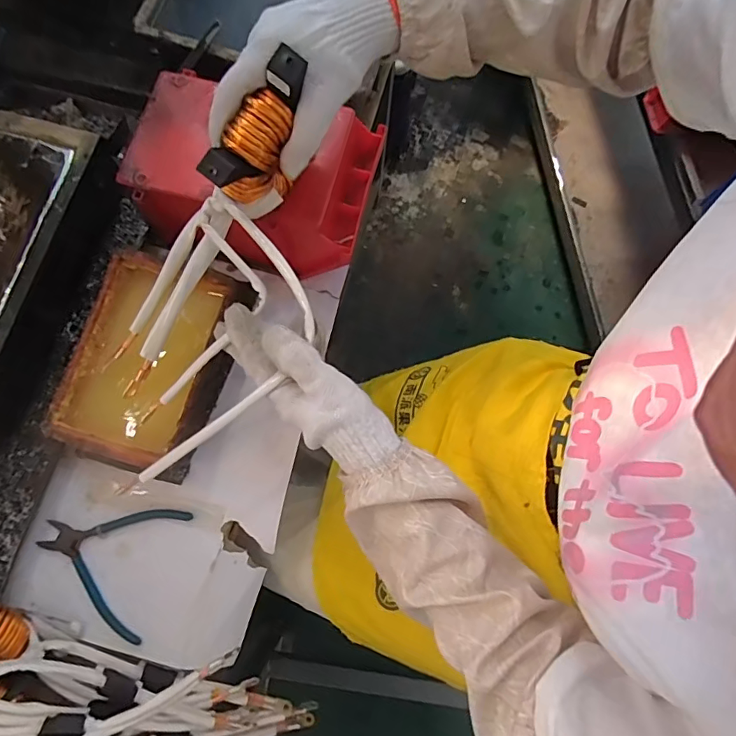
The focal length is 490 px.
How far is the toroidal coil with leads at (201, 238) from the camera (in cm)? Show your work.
Edge pixels: (303, 59), (131, 440)
True size parallel to the image plane ≈ 33.1 cm
Size in the image = √((303 − 131)² + (440 − 59)²) = 418 px
Distance = focal length × true size ÷ size in the image = 490 × 33.1 ÷ 418 = 38.8 cm
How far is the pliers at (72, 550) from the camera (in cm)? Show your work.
Edge pixels: (47, 521), (191, 521)
True size parallel to the image plane ≈ 14.4 cm
Size in the image = 191 − 47 = 144 px
Distance = focal length × true size ÷ size in the image = 490 × 14.4 ÷ 144 = 49.0 cm
